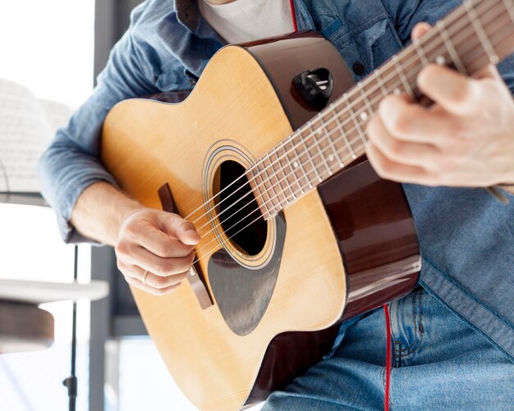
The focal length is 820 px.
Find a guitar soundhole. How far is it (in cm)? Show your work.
Location: (240, 209)
Opposite edges: (225, 162), (254, 254)
Apparent size = sqrt((254 - 225)^2 + (254 - 162)^2) = 96 px
Real size: about 11.0 cm
Distance = focal length * real size / apparent size = 820 * 11.0 / 96 = 94.0 cm
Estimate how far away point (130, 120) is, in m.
1.105
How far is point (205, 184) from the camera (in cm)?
96.3
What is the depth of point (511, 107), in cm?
66.3
